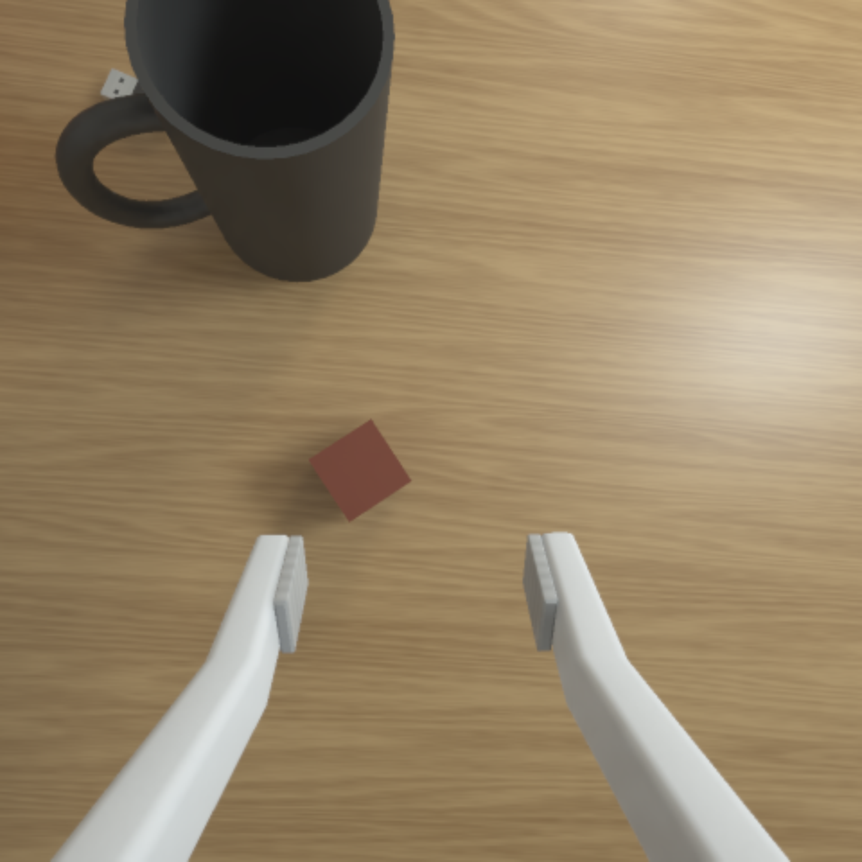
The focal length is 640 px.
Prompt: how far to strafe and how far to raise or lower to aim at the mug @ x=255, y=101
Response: Needs 6.0 centimeters to the left and 7.1 centimeters up to point at the mug @ x=255, y=101.

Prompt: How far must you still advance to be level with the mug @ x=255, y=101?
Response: Roughly 17.9 centimeters ahead of the tips.

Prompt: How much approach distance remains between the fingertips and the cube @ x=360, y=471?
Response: 10.4 centimeters.

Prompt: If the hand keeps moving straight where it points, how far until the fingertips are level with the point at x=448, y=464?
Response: Around 13.2 centimeters forward.

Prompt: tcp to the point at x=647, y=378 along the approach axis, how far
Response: 16.0 centimeters.

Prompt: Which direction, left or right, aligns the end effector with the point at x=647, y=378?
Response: Right, I think.

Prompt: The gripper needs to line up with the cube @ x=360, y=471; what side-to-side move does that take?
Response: Should be 2.0 centimeters to the left.

